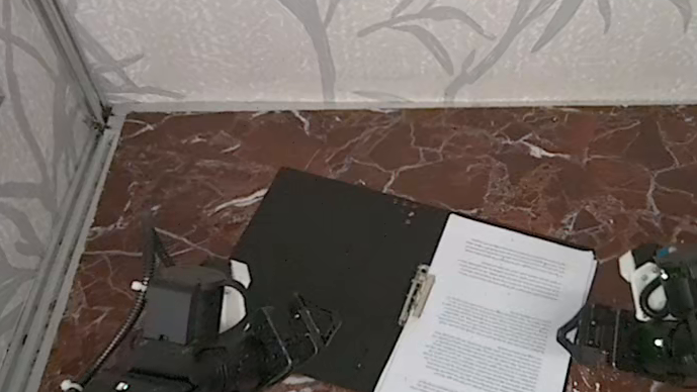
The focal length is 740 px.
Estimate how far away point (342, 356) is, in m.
0.95
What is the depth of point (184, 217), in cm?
110.5
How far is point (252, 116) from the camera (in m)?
1.23
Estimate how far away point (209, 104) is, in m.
1.27
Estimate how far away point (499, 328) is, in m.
0.98
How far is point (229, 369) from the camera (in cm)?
68.1
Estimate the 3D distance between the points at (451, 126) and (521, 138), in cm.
11.6
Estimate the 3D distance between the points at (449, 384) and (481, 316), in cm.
10.5
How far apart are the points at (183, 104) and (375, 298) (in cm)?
51.7
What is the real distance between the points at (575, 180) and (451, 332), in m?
0.33
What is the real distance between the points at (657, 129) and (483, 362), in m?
0.51
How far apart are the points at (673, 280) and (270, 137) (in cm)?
69.8
